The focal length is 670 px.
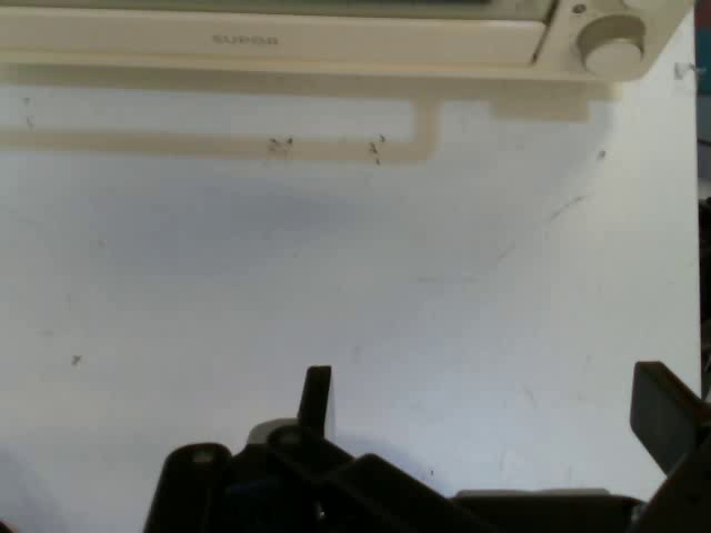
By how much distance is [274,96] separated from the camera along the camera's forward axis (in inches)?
20.12

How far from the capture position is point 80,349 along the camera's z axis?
1.473ft

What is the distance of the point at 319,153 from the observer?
0.496 meters

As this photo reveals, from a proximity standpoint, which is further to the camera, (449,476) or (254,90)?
(254,90)

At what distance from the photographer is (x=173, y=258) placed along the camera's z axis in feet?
1.543

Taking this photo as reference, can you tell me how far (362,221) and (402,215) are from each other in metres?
0.029

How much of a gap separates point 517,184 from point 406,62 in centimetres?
11.8

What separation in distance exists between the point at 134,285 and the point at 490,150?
271 mm

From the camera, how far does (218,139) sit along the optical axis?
0.500 metres

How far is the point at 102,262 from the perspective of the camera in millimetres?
469

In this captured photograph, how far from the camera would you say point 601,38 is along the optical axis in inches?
16.54

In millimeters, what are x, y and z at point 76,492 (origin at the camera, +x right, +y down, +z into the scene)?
(-174, 141, 420)

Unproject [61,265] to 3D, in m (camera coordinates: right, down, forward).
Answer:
(-0.204, 0.000, 0.469)

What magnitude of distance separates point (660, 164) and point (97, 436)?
1.415ft

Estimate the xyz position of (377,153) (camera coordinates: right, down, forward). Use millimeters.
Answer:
(15, -83, 495)

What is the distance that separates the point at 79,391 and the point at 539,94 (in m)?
0.388

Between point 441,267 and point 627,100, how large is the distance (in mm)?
195

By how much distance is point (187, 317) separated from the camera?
17.97 inches

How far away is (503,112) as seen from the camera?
50.6 cm
